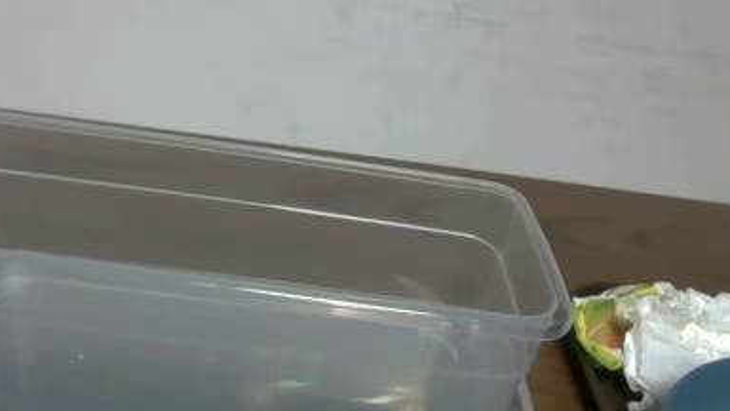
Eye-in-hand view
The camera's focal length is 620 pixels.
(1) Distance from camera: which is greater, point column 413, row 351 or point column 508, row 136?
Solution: The more distant is point column 508, row 136.
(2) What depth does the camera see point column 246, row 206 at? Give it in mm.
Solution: Point column 246, row 206 sits about 356 millimeters away.
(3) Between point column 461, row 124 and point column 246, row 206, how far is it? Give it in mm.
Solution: roughly 309 millimeters
